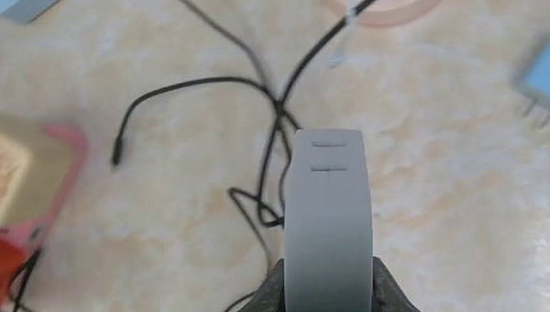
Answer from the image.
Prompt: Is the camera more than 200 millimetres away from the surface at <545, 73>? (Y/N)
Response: Y

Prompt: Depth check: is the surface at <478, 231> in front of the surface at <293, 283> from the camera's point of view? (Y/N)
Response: N

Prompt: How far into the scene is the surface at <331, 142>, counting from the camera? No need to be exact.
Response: The surface at <331, 142> appears at a camera distance of 115 millimetres.

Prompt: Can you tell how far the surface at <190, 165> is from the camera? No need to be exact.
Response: From where the picture was taken, the surface at <190, 165> is about 398 millimetres away.

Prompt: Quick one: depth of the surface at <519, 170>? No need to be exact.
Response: From the viewpoint of this photo, the surface at <519, 170> is 330 millimetres away.

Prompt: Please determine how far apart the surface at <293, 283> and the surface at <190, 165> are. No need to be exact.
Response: The distance separating the surface at <293, 283> and the surface at <190, 165> is roughly 305 millimetres.

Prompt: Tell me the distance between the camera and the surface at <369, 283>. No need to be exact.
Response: The estimated depth of the surface at <369, 283> from the camera is 97 millimetres.

